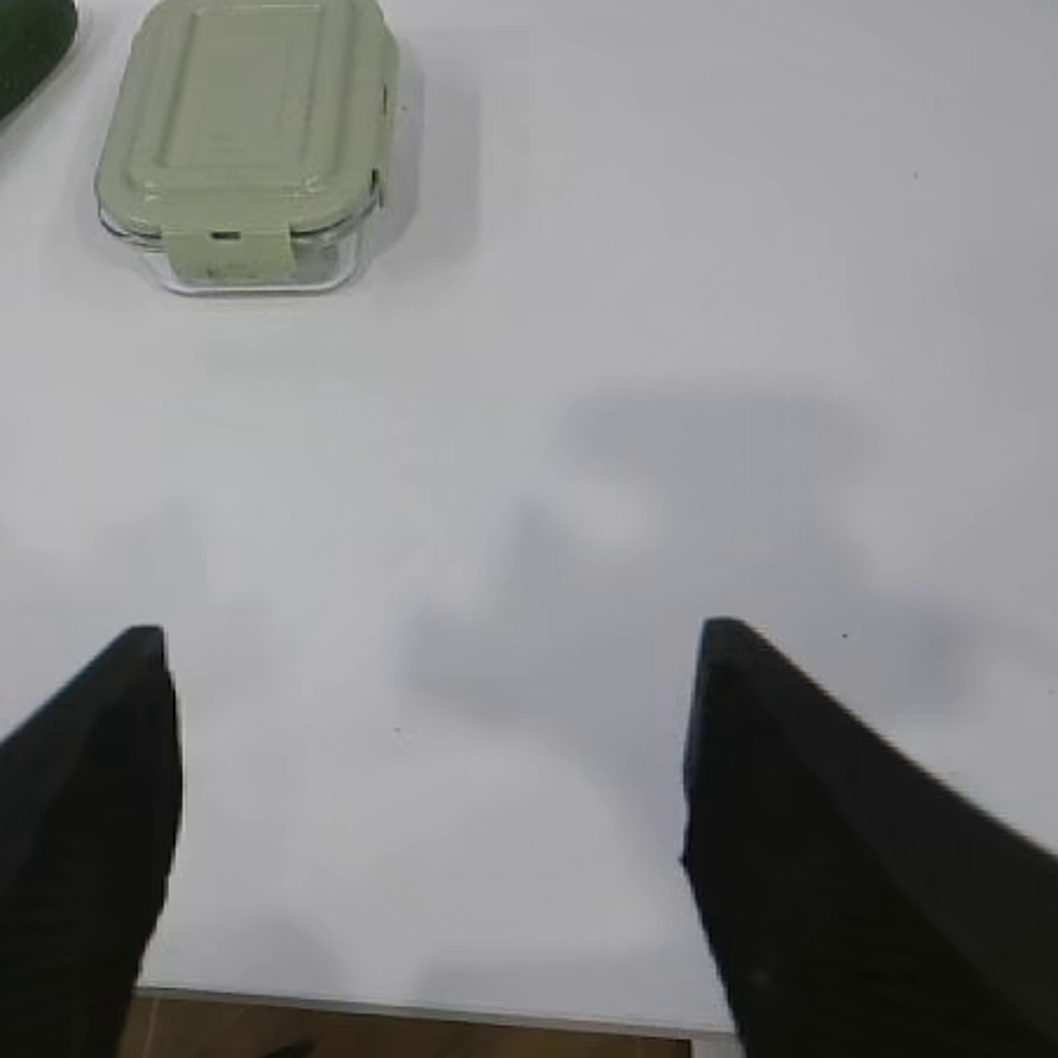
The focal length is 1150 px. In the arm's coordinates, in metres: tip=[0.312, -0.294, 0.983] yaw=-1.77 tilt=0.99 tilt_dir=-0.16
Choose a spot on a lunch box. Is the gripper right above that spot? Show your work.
Lunch box: pixel (246, 132)
Spot straight below the gripper: (454, 998)
Gap right in the picture ~ -0.069 m
Gap up in the picture ~ 0.287 m
Picture right, in the arm's axes = (cos(yaw), sin(yaw)) = (cos(-1.77), sin(-1.77)) = (-0.198, -0.980)
Picture up, in the arm's axes = (-sin(yaw), cos(yaw)) = (0.980, -0.198)
Move = gap right * picture right + gap up * picture up = -0.069 * (-0.198, -0.980) + 0.287 * (0.980, -0.198) = (0.295, 0.011) m
Target = tip + move = (0.312, -0.294) + (0.295, 0.011) = (0.607, -0.283) m
Length of the move = sqrt(0.295**2 + 0.011**2) = 0.295 m
Lined up (within 0.02 m)? 0.295 >= 0.02, so no
